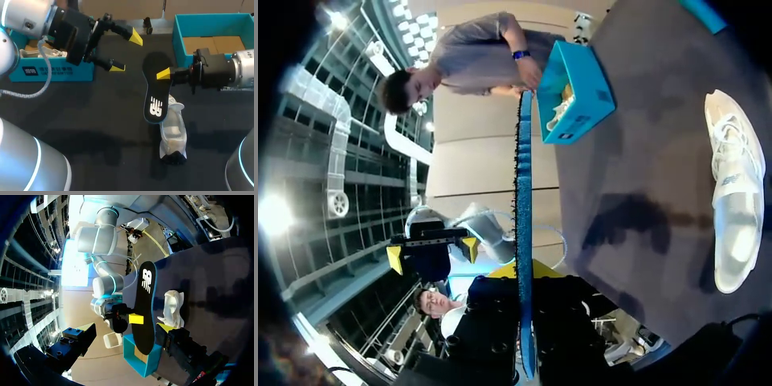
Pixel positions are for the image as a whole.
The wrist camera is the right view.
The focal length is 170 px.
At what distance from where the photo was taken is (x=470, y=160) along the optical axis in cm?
173.2

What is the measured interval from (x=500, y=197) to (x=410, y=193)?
5518mm

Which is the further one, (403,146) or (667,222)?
(403,146)

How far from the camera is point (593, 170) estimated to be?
590mm

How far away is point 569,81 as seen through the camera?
0.64 metres

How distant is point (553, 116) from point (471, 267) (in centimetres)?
187.6

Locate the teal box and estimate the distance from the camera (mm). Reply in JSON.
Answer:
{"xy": [579, 97], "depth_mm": 384}

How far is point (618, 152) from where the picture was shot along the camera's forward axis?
1.445ft

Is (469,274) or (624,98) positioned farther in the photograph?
(469,274)

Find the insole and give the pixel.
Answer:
(525, 185)

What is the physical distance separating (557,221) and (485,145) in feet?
3.89

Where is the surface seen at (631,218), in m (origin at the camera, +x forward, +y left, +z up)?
(0.411, -0.297, -0.058)

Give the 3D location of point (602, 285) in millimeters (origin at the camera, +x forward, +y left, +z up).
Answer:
(551, -298, -340)

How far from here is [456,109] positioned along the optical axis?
5.476ft

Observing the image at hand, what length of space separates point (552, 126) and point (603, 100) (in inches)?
11.81

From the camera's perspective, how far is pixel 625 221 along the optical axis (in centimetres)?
43.5

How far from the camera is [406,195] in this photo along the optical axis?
534.1 centimetres

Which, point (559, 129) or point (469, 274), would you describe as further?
point (469, 274)

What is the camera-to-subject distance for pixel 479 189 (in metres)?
1.65
